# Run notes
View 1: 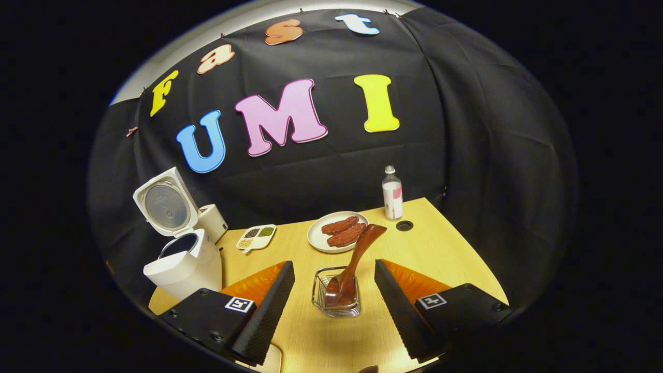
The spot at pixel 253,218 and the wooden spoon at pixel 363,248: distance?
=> around 26.9 in
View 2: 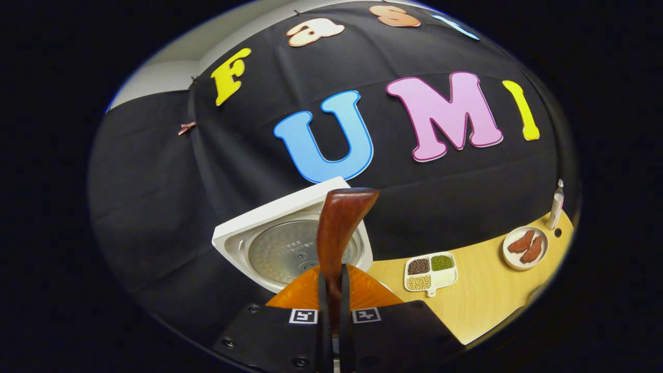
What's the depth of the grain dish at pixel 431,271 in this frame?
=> around 14.3 in
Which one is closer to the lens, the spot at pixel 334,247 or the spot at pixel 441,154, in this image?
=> the spot at pixel 334,247
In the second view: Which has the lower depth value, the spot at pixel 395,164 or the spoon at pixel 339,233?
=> the spoon at pixel 339,233
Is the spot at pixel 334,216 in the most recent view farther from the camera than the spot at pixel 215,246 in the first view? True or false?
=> false
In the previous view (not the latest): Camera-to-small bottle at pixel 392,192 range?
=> around 17.8 in
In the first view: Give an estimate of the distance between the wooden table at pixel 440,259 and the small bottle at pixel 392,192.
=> around 9.8 in
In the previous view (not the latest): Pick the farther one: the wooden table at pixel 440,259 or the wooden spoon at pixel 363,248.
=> the wooden table
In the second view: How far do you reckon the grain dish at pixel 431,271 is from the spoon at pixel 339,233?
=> around 17.8 in
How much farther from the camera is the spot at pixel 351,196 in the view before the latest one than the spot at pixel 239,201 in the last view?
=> 5.9 in
